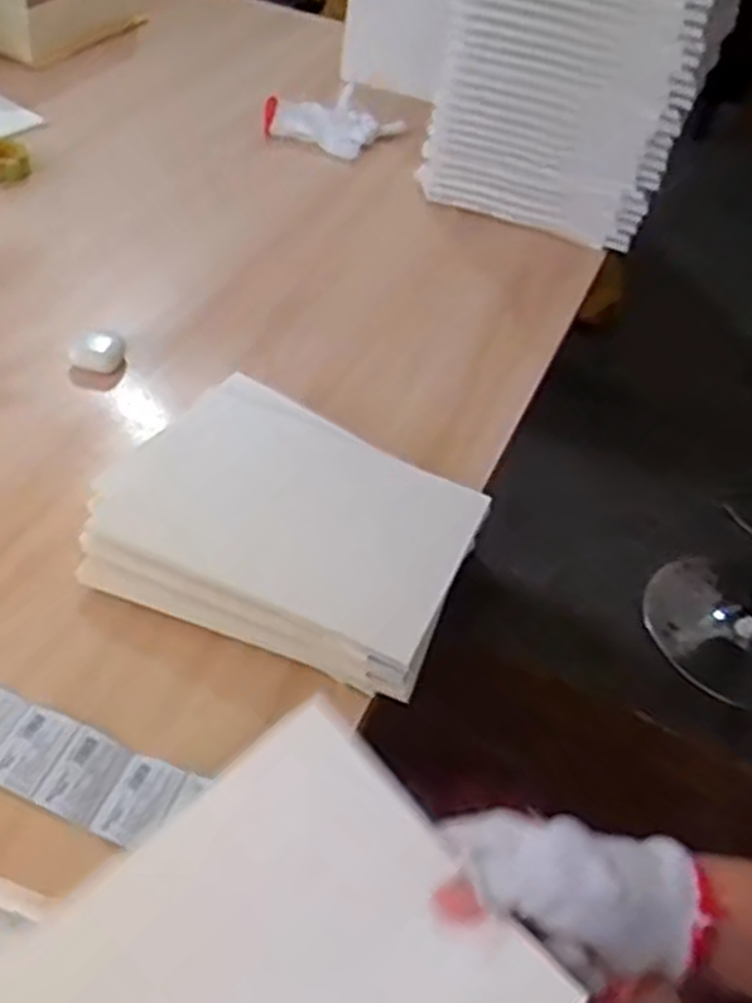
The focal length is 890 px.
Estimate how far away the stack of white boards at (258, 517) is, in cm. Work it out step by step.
Edges: (100, 476), (439, 618)
Physical span ≈ 29.2 cm
Span in the image = √((439 - 100)² + (618 - 476)²) = 368 px
Depth = focal length × physical span / span in the image = 890 × 29.2 / 368 = 70.6 cm
